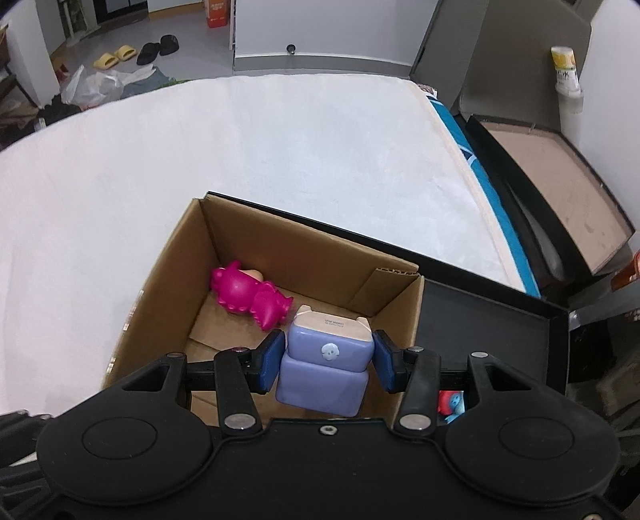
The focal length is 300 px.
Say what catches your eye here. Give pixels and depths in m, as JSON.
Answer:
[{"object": "open cardboard box", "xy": [169, 280], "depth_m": 0.159}, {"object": "purple toy", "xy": [326, 365], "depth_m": 0.122}, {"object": "flat black tray", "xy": [492, 333], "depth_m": 0.260}, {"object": "pink toy", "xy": [250, 295], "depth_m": 0.207}, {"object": "white bed", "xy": [239, 151], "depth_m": 0.320}]

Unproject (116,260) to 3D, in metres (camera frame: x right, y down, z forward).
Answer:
(-0.210, -0.005, 0.242)

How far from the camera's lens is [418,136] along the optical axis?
37.1 centimetres

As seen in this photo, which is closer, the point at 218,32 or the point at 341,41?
the point at 341,41

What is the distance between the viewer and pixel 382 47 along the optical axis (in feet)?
3.72

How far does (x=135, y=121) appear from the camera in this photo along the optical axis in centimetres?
32.4

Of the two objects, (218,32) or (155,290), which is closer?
(155,290)

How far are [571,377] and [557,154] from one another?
522 mm

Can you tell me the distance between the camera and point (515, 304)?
269 millimetres

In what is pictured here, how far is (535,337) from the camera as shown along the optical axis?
264 millimetres

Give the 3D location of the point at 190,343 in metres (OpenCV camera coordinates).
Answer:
(-0.108, 0.061, 0.210)

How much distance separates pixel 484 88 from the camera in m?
0.48

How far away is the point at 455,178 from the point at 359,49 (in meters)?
1.20

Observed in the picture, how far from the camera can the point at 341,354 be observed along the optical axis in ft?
0.40

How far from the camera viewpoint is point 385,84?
42.6 centimetres

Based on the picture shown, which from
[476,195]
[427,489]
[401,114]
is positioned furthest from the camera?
[401,114]

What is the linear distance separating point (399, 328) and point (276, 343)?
0.09 metres

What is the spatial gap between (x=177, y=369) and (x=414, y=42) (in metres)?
1.59
